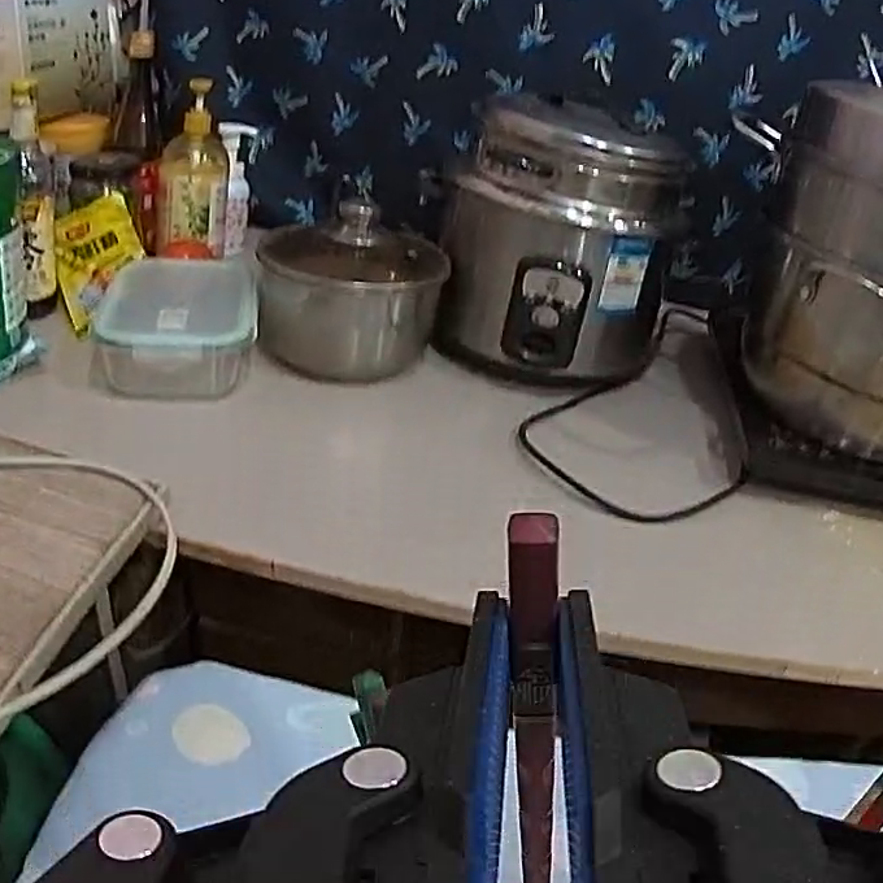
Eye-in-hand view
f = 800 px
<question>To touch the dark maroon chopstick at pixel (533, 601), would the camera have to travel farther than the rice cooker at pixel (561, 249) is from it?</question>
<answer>No</answer>
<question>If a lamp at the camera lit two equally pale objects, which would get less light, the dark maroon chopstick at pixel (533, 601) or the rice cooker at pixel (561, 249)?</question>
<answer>The rice cooker</answer>
